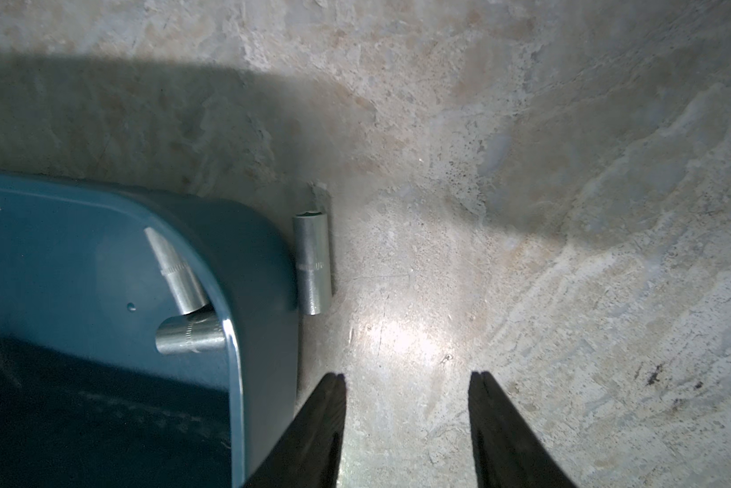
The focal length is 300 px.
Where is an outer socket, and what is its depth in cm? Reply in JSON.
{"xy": [311, 268], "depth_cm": 14.2}
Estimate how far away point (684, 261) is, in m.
0.13
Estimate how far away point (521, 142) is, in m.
0.13
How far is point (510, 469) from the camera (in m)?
0.06
